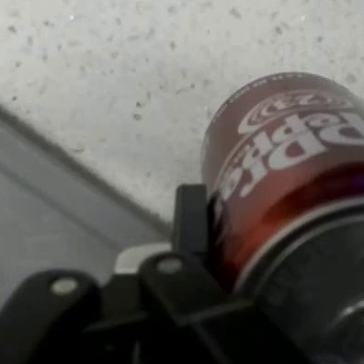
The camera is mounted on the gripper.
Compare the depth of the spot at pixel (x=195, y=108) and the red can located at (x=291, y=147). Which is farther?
spot at pixel (x=195, y=108)
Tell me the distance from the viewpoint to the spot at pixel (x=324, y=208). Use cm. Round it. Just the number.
13
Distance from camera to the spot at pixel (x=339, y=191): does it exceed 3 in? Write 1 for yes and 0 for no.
1
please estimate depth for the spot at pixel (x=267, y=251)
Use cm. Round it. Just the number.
13
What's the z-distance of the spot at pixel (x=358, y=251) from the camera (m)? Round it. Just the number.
0.13
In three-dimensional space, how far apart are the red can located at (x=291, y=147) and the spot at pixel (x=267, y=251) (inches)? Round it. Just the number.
1
